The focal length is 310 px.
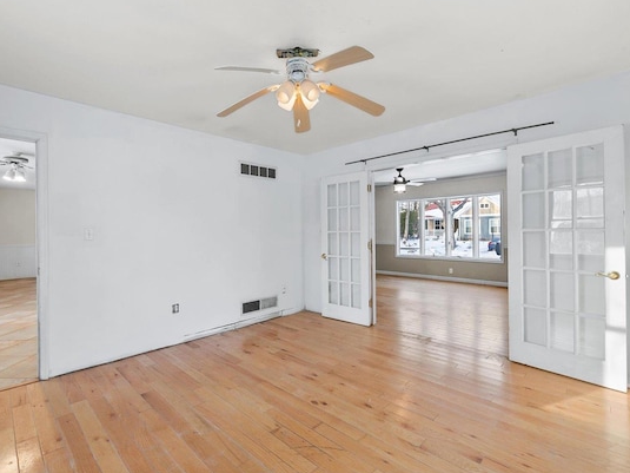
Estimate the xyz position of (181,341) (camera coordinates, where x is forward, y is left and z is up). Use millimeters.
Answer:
(3642, 1581, -1237)

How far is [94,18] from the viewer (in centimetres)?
175

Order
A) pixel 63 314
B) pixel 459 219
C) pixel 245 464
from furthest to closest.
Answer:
pixel 459 219, pixel 63 314, pixel 245 464

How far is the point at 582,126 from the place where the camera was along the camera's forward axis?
289 cm

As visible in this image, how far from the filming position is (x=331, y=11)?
1.77 m

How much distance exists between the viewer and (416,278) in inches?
334

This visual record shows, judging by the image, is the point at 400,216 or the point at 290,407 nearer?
the point at 290,407

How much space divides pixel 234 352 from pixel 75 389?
55.7 inches

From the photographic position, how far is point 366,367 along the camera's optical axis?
10.1 feet

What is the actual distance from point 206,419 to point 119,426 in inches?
22.6

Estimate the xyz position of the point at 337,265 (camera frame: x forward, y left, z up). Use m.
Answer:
(4.72, -0.32, -0.44)

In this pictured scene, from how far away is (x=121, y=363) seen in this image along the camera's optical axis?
3.06 metres

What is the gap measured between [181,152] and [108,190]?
3.03 ft

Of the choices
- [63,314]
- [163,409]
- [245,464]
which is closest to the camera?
[245,464]

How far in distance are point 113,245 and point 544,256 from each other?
167 inches

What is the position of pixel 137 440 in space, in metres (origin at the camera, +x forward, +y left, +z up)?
(1.94, 1.13, -1.29)

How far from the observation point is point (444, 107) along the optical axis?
10.9 ft

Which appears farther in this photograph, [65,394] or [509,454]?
[65,394]

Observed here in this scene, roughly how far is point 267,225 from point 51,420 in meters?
3.10

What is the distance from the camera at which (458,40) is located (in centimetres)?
212

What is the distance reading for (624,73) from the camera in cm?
269

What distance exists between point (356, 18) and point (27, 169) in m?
7.05
